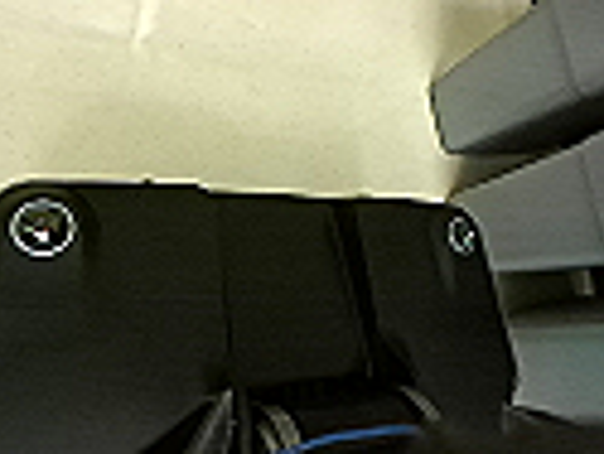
Quick sanity check: the spot at pixel (408,21) more than 80 cm out from the camera? Yes or no?
Yes
Of the spot at pixel (152,403) and the spot at pixel (393,55), which lies nearer to the camera?
The spot at pixel (152,403)
Which is closer: the spot at pixel (490,74), the spot at pixel (50,156)?
The spot at pixel (50,156)
How far back from the lens is the spot at pixel (558,99)?
86.9 cm
